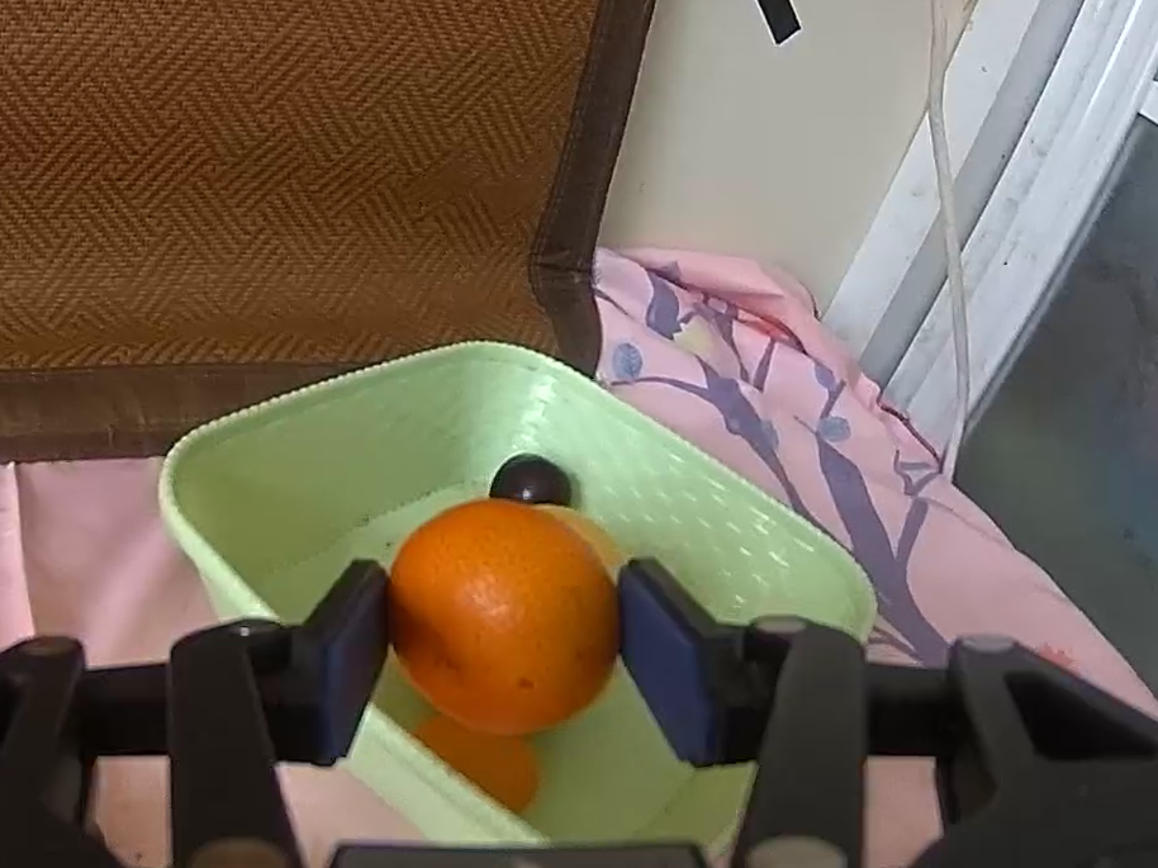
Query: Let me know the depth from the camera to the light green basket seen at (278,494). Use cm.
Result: I'd say 27.6 cm.
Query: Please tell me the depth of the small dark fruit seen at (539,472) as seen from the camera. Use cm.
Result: 32.6 cm or so.
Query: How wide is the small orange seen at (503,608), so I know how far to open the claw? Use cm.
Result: 3.5 cm, roughly.
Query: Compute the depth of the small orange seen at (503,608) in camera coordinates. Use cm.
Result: Depth: 13.4 cm.
